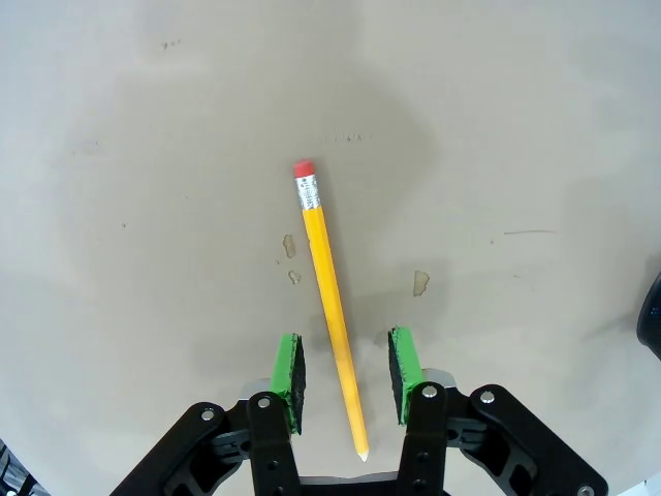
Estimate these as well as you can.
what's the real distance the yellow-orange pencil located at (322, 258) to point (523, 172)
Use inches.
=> 3.6 in
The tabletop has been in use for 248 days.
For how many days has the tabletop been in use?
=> The tabletop has been in use for 248 days.
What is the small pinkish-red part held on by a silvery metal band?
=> An eraser
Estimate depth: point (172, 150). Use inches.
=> 5.2 in
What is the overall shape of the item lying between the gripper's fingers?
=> Long and thin
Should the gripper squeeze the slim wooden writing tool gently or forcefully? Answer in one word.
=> Gently
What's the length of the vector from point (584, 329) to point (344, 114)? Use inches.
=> 7.1 in
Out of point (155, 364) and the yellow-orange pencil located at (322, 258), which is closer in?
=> The yellow-orange pencil located at (322, 258)
